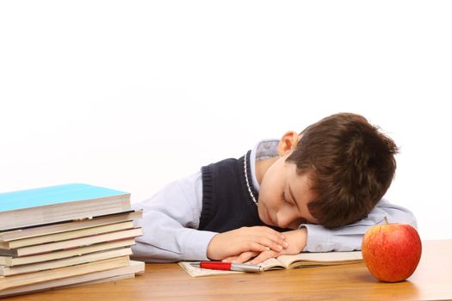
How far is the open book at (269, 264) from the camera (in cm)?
160.9
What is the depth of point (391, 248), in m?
1.474
